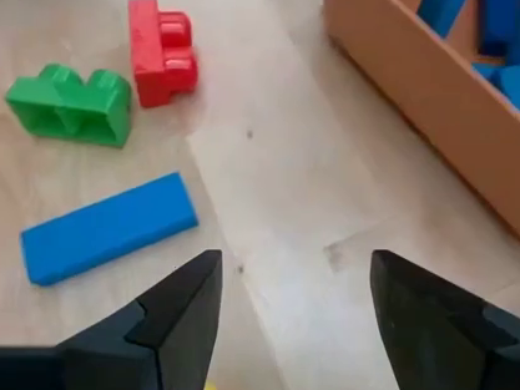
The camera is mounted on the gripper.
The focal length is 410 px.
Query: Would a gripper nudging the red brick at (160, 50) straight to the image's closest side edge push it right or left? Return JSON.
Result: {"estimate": "left"}
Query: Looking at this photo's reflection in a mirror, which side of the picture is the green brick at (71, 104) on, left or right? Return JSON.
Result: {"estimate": "right"}
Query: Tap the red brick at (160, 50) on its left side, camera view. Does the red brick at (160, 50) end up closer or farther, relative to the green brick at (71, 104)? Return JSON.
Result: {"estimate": "farther"}
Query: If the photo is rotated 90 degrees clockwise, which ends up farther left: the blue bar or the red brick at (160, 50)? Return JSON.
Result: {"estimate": "the blue bar"}
